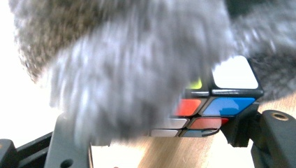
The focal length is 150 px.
Point (18, 114) is at a depth of 14 cm.
Looking at point (237, 156) and point (12, 129), the one further back is point (12, 129).
The Euclidean distance from point (12, 129) to point (155, 150) measures 13 cm.
Point (237, 150) sits 11 cm from the camera.
The actual distance between point (18, 114) and point (208, 153) is close to 17 cm.
Point (169, 147) and point (237, 150) sit about 5 cm from each other.
